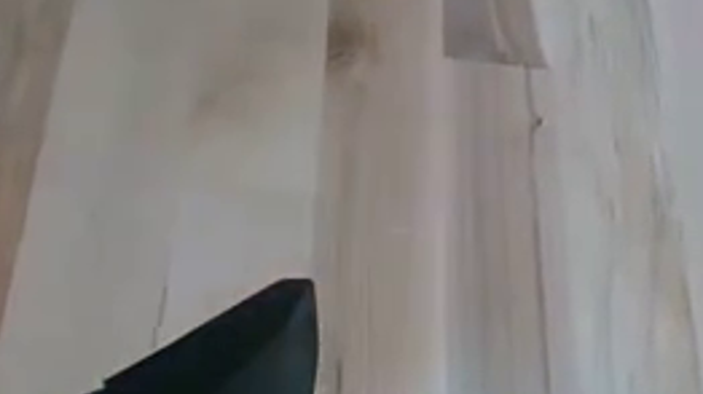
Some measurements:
sensor-to-spot at (546,60) distance (centimeters): 32.7
viewer distance to the spot at (543,73) (centimeters): 32.4
the spot at (470,49) ↔ the spot at (543,73) distance (centimeters): 2.9
the spot at (478,121) camera range (centimeters): 31.2
distance camera to the spot at (470,49) (centimeters): 32.5
lens-to-spot at (661,162) distance (centimeters): 31.4
